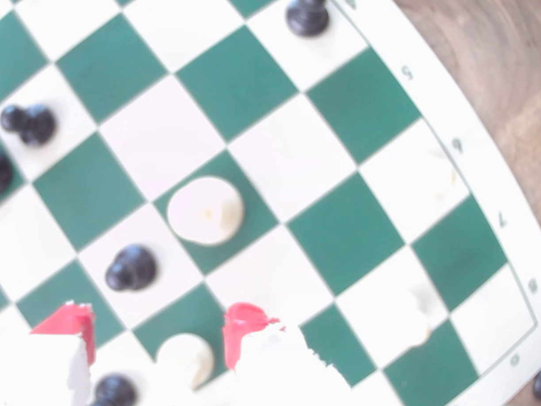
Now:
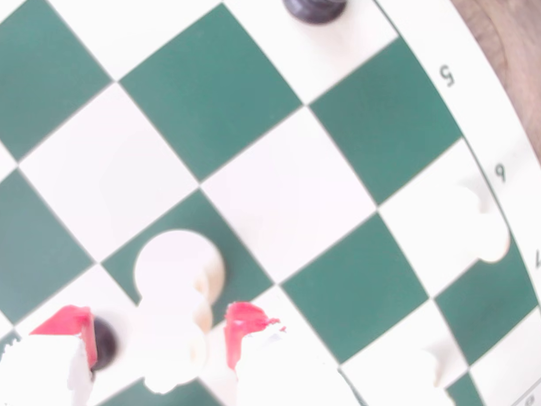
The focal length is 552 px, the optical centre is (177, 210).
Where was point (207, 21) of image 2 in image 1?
[234, 36]
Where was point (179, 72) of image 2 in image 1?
[215, 68]
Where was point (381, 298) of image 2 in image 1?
[365, 240]
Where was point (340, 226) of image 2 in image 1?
[329, 180]
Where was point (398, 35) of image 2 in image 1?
[368, 45]
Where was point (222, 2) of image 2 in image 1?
[245, 23]
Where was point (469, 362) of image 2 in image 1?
[449, 309]
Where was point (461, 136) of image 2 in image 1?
[421, 117]
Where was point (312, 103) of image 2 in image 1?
[306, 91]
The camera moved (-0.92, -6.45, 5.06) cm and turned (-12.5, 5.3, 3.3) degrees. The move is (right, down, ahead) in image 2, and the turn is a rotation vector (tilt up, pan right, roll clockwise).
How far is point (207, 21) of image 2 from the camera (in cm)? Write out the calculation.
Same point in image 1: (234, 36)
Lens distortion: too large to triangulate
Depth by eye ≈ 14.3 cm
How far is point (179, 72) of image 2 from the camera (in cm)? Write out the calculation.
Same point in image 1: (215, 68)
Lens distortion: too large to triangulate
Depth by eye ≈ 14.6 cm
